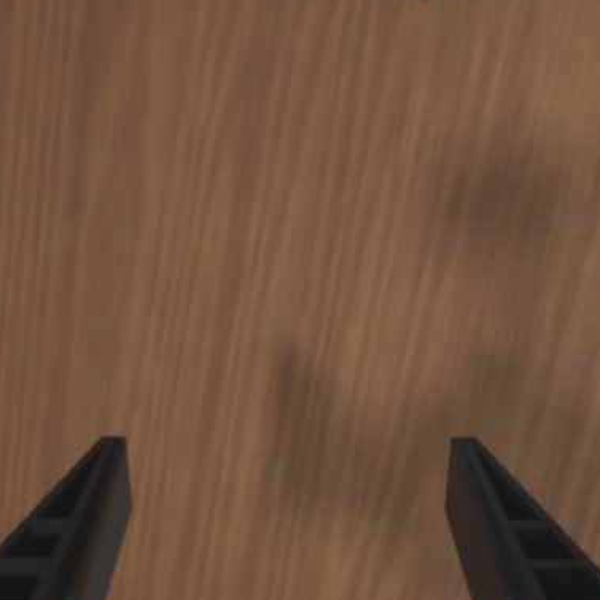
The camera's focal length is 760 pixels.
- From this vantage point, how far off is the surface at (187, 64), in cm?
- 27.1 cm
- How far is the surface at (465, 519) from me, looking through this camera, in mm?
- 137 mm
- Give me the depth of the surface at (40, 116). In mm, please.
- 292 mm
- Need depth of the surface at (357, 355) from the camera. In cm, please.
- 26.9 cm
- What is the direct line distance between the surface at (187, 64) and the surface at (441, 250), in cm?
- 11.2 cm
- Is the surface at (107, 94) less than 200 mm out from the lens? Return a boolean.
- false
